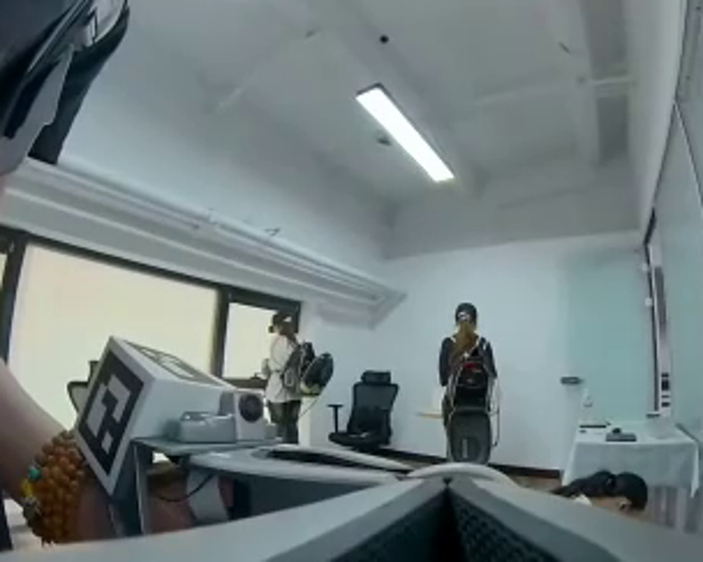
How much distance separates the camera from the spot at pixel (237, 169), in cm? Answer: 300.1cm
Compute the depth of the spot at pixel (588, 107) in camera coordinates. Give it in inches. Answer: 90.6in
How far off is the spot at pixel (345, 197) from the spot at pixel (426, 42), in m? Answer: 1.965m
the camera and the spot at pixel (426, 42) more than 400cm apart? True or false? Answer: false
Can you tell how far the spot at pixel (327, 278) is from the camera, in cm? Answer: 350.3cm
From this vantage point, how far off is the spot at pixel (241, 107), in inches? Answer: 117.5in
